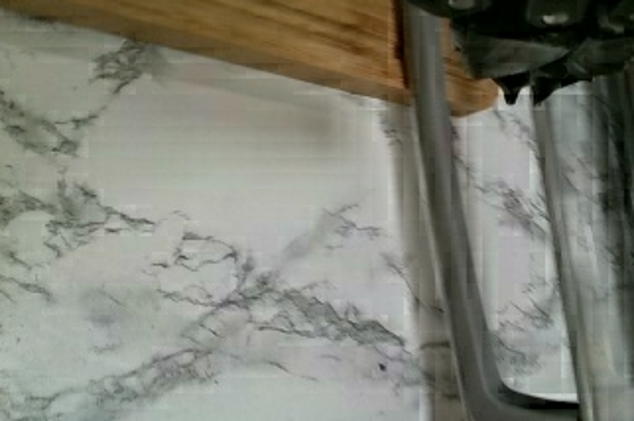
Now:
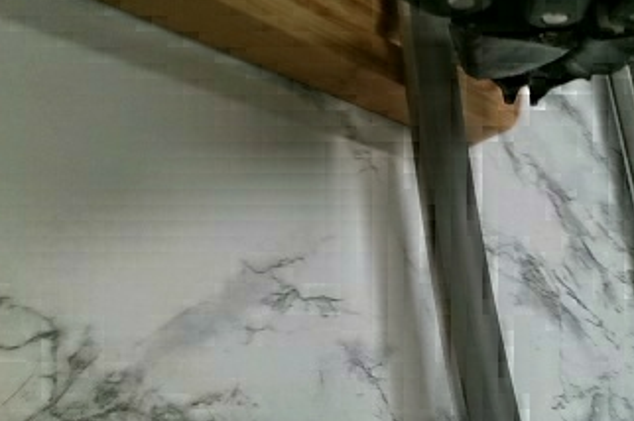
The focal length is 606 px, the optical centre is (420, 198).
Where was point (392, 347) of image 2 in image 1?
[413, 256]
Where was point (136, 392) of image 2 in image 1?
[276, 282]
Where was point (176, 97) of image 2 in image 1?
[278, 115]
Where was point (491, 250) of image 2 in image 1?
[481, 189]
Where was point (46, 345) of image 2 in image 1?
[231, 260]
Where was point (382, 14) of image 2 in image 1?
[396, 41]
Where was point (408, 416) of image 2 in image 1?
[423, 295]
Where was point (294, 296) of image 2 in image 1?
[353, 227]
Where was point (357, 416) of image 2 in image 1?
[393, 295]
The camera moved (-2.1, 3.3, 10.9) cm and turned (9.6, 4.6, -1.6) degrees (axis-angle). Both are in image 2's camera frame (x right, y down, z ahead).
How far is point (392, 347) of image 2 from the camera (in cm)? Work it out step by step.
Match in image 1: (413, 256)
Lens distortion: small
With the camera's turn undone = (413, 256) rotated by (-9.6, -4.6, 1.6) degrees = (360, 361)
Parallax in x = 360 - 392 = -32 px
Pixels from centre = 360 - 420 = -60 px
Depth = (focal length * move right - pixels from centre * move ahead) / parallax = (606 * (-2.1) - (-60) * 10.9) / (-32) = (-1272.6 - (-654)) / (-32) = -618.6 / (-32) = 19.3 cm
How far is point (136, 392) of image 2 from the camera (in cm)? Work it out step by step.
Match in image 1: (276, 282)
Lens distortion: small
With the camera's turn undone = (276, 282) rotated by (-9.6, -4.6, 1.6) degrees = (213, 387)
Parallax in x = 213 - 136 = 77 px
Pixels from centre = 213 - 420 = -207 px
Depth = (focal length * move right - pixels from centre * move ahead) / parallax = (606 * (-2.1) - (-207) * 10.9) / 77 = (-1272.6 - (-2256.3)) / 77 = 983.7 / 77 = 12.8 cm
